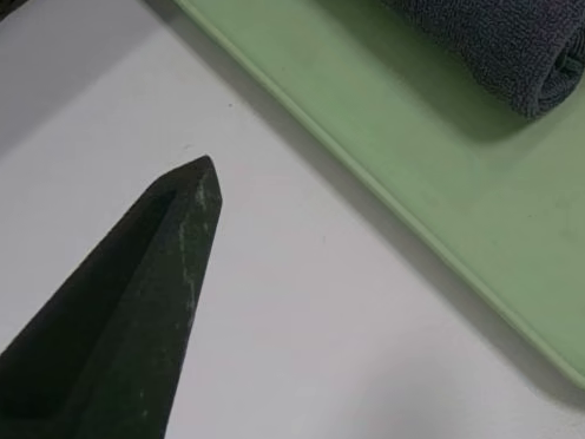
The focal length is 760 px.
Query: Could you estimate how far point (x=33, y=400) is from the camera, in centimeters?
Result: 8 centimeters
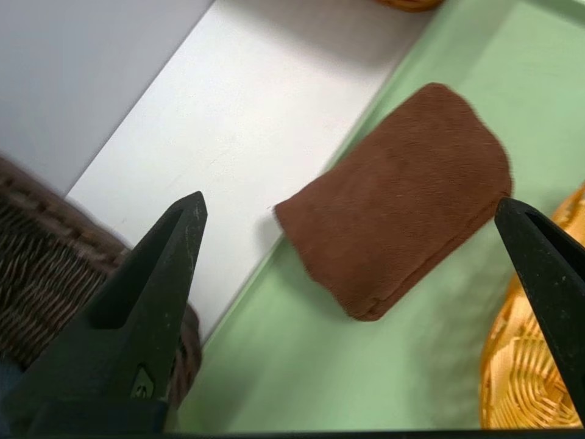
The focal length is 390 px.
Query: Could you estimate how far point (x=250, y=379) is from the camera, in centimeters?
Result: 25 centimeters
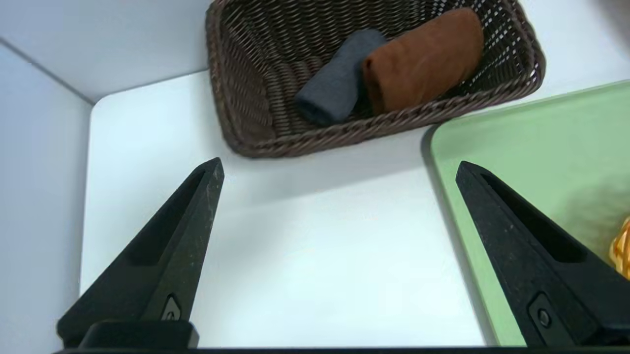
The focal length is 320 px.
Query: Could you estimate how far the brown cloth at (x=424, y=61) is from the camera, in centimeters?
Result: 30 centimeters
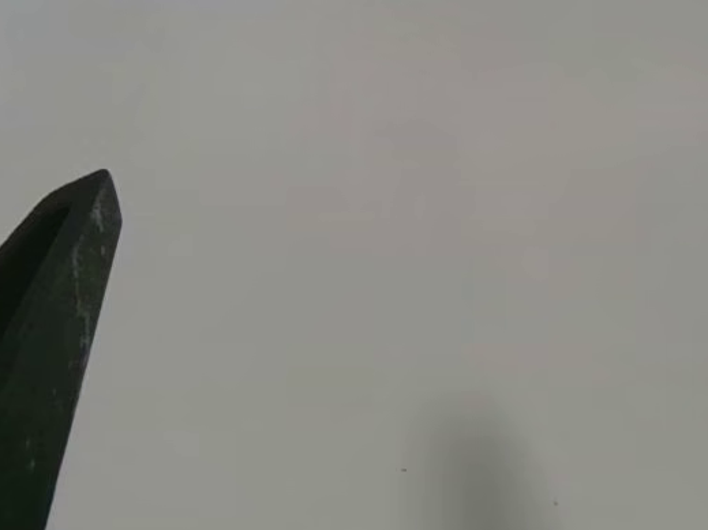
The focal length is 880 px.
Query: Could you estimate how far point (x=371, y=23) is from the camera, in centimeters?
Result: 32 centimeters
